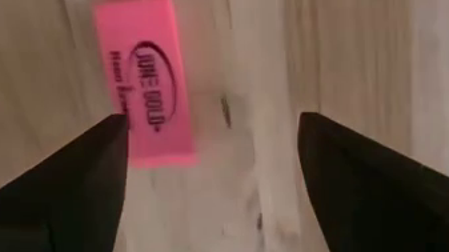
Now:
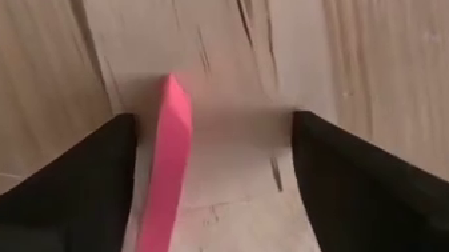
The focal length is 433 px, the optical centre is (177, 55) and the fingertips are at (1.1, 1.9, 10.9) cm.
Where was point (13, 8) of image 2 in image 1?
out of view
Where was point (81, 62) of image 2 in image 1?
out of view
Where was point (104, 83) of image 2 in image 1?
[66, 8]
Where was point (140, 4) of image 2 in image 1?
out of view
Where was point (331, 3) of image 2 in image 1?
out of view
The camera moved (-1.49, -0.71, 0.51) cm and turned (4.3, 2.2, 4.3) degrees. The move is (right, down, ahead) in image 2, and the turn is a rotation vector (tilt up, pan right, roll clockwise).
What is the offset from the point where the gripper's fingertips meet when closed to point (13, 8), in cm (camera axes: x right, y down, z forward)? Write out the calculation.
In image 1: out of view, so can't triangulate
Estimated depth ≈ 9.9 cm
Right of the camera = (x - centre x) × depth / focal length = (13 - 177) × 9.9 / 433 = -3.7 cm
Down from the camera = (y - centre y) × depth / focal length = (8 - 55) × 9.9 / 433 = -1.1 cm
From the fingertips = (right, down, depth) - fingertips = (-3.7, -1.1, 9.9) - (1.1, 1.9, 10.9) = (-4.8, -3.0, -1.0) cm
Between the fingers? no
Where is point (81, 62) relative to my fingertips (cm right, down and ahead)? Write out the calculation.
In image 1: out of view, so can't triangulate
Estimated depth ≈ 10.1 cm
Right of the camera = (x - centre x) × depth / focal length = (81 - 177) × 10.1 / 433 = -2.2 cm
Down from the camera = (y - centre y) × depth / focal length = (62 - 55) × 10.1 / 433 = 0.2 cm
From the fingertips = (right, down, depth) - fingertips = (-2.2, 0.2, 10.1) - (1.1, 1.9, 10.9) = (-3.3, -1.7, -0.8) cm
Between the fingers? no
